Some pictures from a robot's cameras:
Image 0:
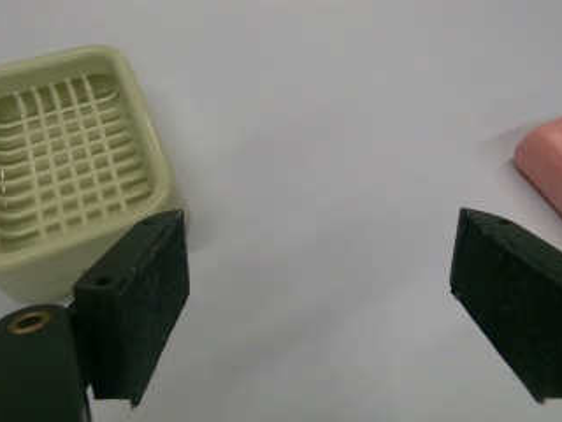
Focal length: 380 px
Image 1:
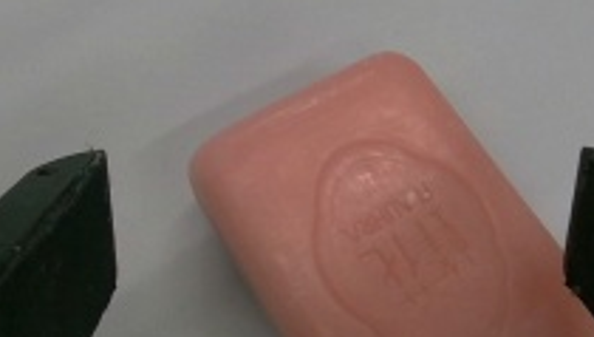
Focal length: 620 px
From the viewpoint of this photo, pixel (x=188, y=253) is 14 cm away.
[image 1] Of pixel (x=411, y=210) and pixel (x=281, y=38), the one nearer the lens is pixel (x=411, y=210).
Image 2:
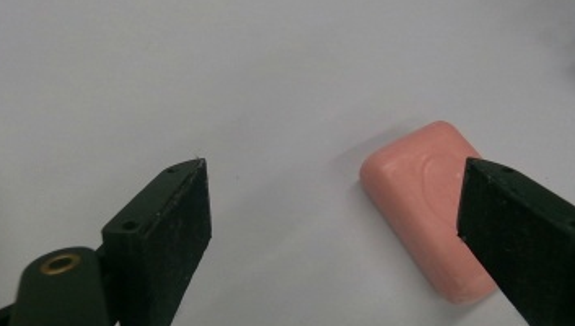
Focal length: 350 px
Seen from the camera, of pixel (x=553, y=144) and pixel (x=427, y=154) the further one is pixel (x=553, y=144).
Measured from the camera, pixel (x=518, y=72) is 23 cm away.
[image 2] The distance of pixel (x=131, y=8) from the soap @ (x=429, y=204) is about 23 cm.
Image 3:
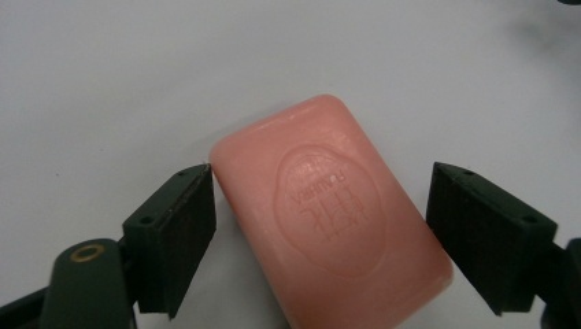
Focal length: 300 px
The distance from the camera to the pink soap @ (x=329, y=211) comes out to 10 cm.
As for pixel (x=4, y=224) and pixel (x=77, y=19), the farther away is pixel (x=77, y=19).
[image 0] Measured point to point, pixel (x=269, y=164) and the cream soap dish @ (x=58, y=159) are 11 cm apart.
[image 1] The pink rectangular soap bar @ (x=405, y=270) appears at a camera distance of 12 cm.
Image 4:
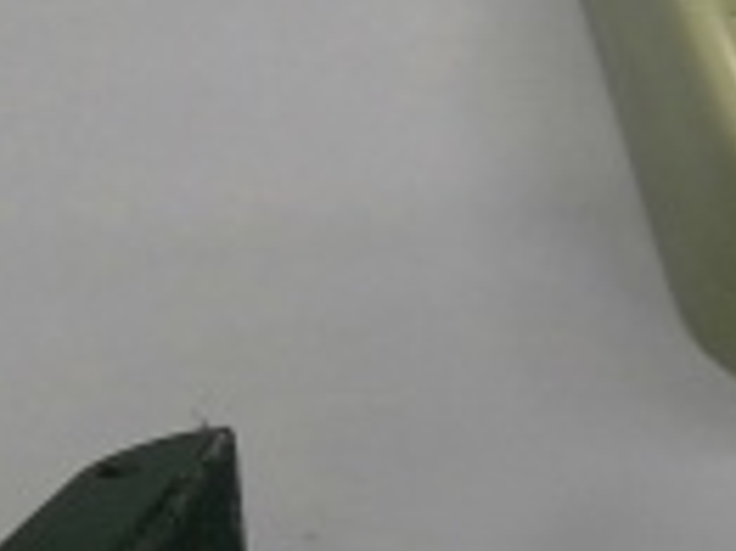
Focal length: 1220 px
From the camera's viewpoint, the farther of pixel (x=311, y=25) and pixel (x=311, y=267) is pixel (x=311, y=25).
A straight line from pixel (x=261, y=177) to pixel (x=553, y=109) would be 5 cm long.
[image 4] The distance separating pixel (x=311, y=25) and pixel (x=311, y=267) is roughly 5 cm.
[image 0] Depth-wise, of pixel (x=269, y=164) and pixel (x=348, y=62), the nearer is pixel (x=269, y=164).
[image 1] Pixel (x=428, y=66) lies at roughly 16 cm from the camera.
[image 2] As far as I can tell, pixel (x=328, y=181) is 19 cm from the camera.
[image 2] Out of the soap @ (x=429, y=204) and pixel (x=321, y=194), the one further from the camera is pixel (x=321, y=194).
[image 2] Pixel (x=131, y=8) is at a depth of 25 cm.
